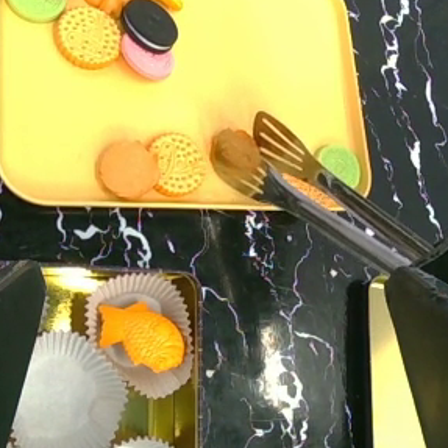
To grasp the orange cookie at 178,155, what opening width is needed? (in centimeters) 3.6 cm
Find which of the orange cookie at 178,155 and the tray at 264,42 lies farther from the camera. the tray
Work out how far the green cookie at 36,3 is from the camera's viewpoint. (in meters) 0.434 m
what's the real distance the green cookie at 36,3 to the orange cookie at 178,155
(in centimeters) 14.8 cm
